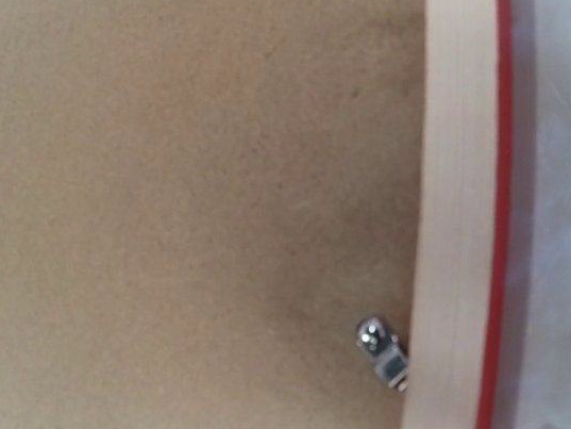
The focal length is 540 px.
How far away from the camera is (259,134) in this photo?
14.3 cm

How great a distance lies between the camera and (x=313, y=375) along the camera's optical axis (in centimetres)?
13.1

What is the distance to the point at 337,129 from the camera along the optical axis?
0.132m

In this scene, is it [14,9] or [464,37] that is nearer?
[464,37]

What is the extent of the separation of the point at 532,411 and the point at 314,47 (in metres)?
0.102

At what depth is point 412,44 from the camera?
0.123m

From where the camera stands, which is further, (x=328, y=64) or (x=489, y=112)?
(x=328, y=64)

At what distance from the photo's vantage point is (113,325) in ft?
0.541

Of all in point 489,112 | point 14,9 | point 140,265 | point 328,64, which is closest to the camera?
point 489,112

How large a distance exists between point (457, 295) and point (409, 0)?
2.77 inches

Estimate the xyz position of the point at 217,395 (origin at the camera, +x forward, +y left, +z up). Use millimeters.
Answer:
(143, 18, -49)

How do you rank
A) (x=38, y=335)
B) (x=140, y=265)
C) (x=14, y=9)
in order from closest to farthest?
1. (x=140, y=265)
2. (x=38, y=335)
3. (x=14, y=9)

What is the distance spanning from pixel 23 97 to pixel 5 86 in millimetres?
17

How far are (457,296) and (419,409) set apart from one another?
0.081ft

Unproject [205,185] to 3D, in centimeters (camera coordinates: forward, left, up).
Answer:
(15.0, 2.2, 0.8)

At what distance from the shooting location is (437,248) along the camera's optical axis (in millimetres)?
108

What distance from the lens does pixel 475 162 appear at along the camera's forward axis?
0.344 ft

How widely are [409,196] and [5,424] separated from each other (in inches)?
7.14

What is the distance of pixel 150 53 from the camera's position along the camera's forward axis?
0.541 ft

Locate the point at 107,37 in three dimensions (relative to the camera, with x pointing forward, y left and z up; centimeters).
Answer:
(17.7, 6.1, 6.1)

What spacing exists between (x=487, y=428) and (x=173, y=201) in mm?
102

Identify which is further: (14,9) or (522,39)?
(14,9)

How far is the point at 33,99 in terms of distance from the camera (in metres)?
0.198
